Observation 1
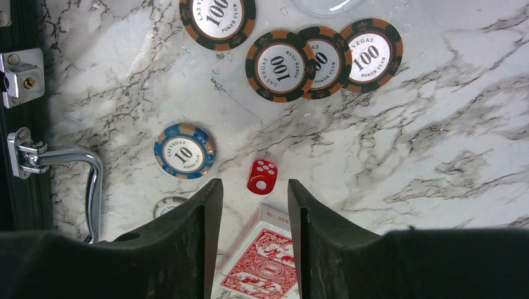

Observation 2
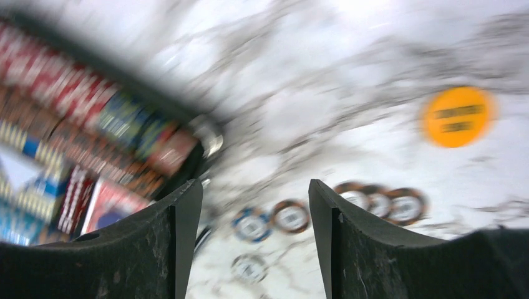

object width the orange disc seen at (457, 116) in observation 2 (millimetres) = 52
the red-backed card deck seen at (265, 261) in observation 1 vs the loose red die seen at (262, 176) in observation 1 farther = red-backed card deck
